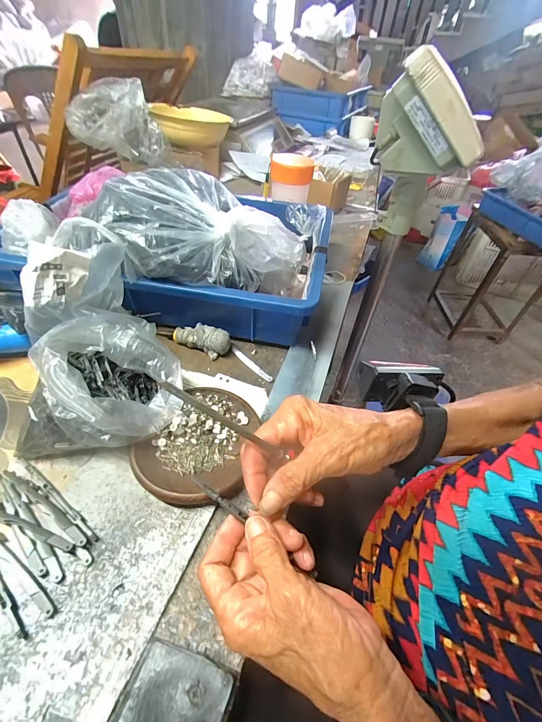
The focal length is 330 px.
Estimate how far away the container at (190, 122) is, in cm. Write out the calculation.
Edges: (149, 110), (232, 119)
True span ≈ 19.9 cm
Apparent span = sqrt((232 - 149)^2 + (119 - 110)^2) = 83 px
Distance from the camera = focal length * true span / apparent span = 330 * 19.9 / 83 = 79.1 cm
